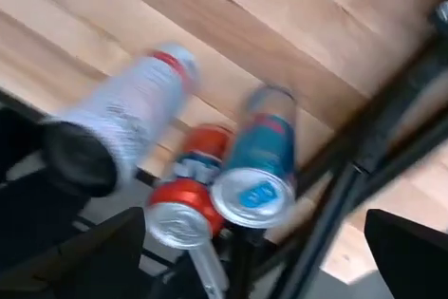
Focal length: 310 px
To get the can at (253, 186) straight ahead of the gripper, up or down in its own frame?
down

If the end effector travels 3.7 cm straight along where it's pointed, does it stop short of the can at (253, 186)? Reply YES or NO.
YES

